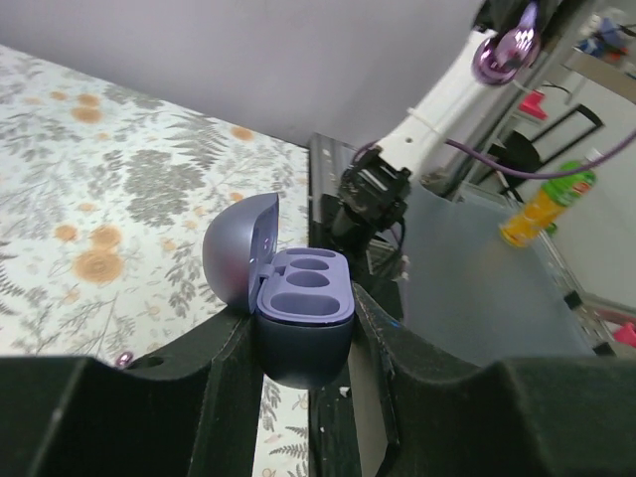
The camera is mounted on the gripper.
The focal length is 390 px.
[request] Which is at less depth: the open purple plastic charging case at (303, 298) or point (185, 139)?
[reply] Checking the open purple plastic charging case at (303, 298) against point (185, 139), the one with less depth is the open purple plastic charging case at (303, 298).
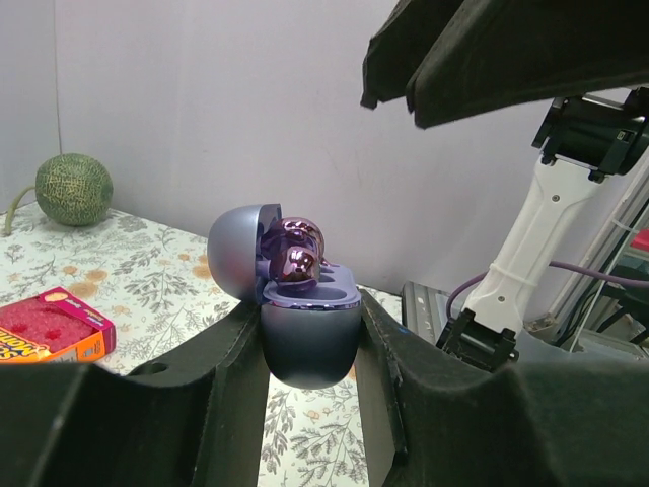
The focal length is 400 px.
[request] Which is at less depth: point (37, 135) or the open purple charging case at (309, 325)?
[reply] Checking point (37, 135) against the open purple charging case at (309, 325), the one with less depth is the open purple charging case at (309, 325).
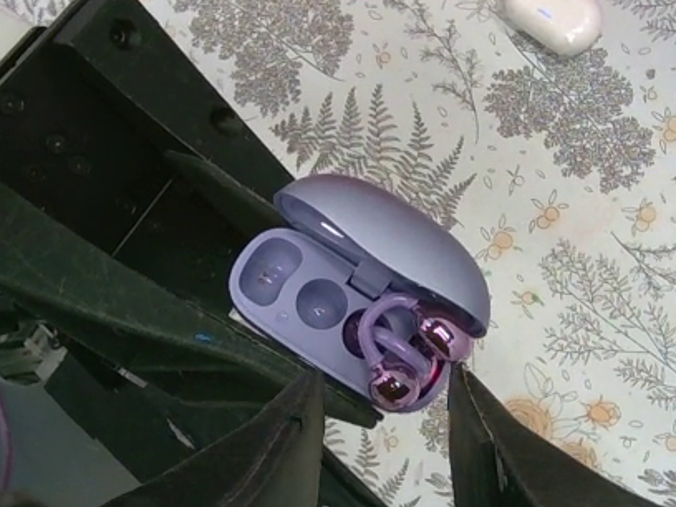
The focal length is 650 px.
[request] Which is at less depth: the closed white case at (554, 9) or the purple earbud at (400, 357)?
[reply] Checking the closed white case at (554, 9) against the purple earbud at (400, 357), the one with less depth is the purple earbud.
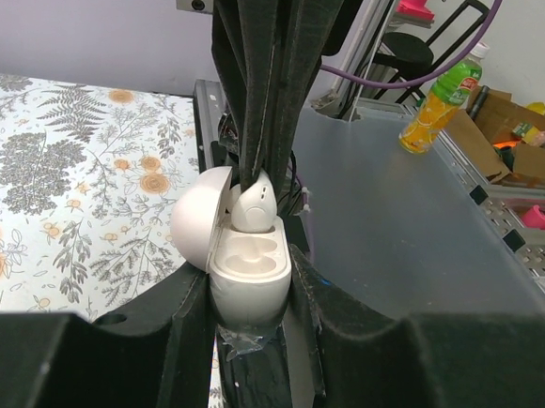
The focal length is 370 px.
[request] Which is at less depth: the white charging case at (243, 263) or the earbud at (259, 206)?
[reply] Checking the white charging case at (243, 263) against the earbud at (259, 206), the one with less depth is the white charging case.
